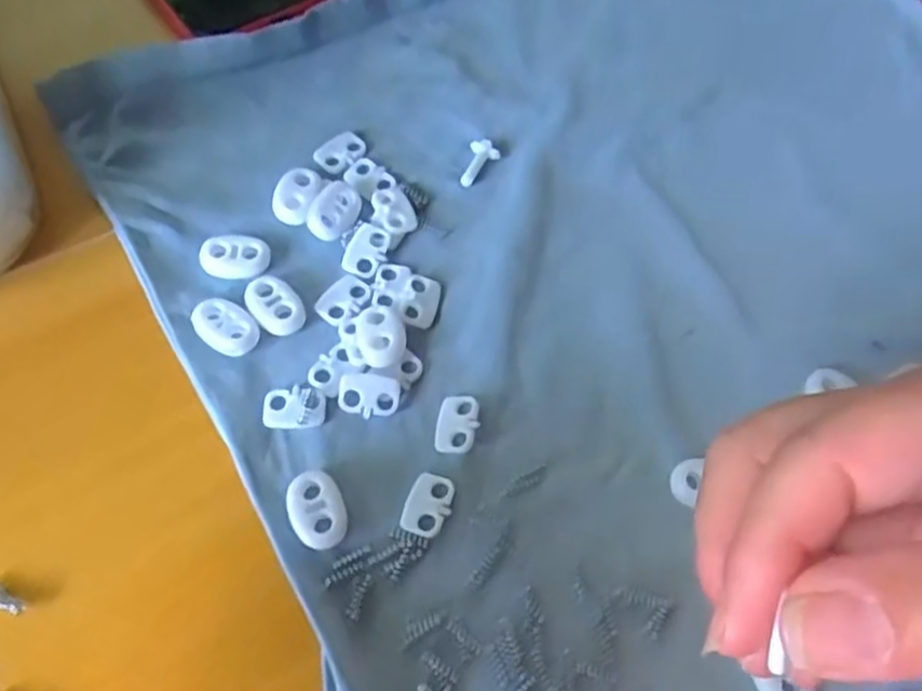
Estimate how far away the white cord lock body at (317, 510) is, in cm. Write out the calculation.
Edges: (318, 469), (318, 550)
Physical span ≈ 2.3 cm
Span in pixels = 550 - 469 = 81 px
Focal length ≈ 770 px
Distance from the camera = focal length · physical span / span in pixels = 770 · 2.3 / 81 = 21.9 cm
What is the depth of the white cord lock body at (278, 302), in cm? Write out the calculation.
Edges: (254, 279), (296, 332)
Physical span ≈ 2.2 cm
Span in pixels = √((296 - 254)² + (332 - 279)²) = 68 px
Distance from the camera = focal length · physical span / span in pixels = 770 · 2.2 / 68 = 24.9 cm
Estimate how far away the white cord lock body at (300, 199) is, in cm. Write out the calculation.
Edges: (309, 169), (281, 221)
Physical span ≈ 2.1 cm
Span in pixels = √((309 - 281)² + (221 - 169)²) = 59 px
Distance from the camera = focal length · physical span / span in pixels = 770 · 2.1 / 59 = 27.4 cm
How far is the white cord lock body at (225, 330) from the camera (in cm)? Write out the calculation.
Edges: (197, 305), (254, 347)
Physical span ≈ 2.2 cm
Span in pixels = √((254 - 197)² + (347 - 305)²) = 71 px
Distance from the camera = focal length · physical span / span in pixels = 770 · 2.2 / 71 = 23.9 cm
